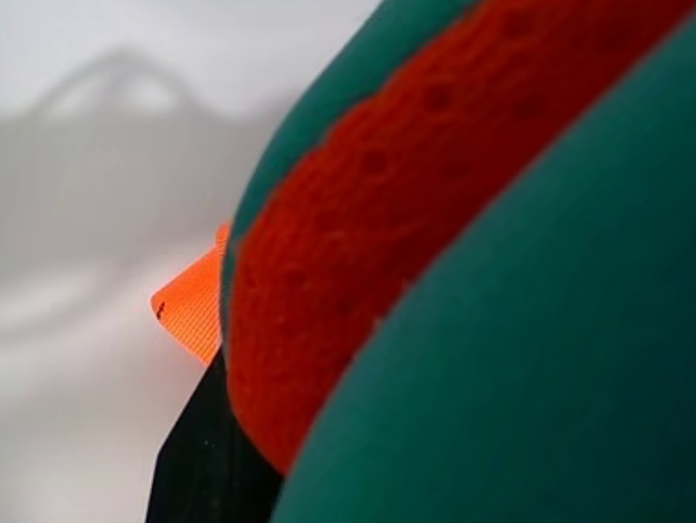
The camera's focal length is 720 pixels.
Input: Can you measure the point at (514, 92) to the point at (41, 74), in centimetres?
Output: Around 26.8 centimetres
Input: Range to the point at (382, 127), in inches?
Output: Around 2.5 inches
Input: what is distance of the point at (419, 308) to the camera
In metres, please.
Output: Around 0.065 metres
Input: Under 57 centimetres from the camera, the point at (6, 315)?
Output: Yes
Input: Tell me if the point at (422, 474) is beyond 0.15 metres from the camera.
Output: No
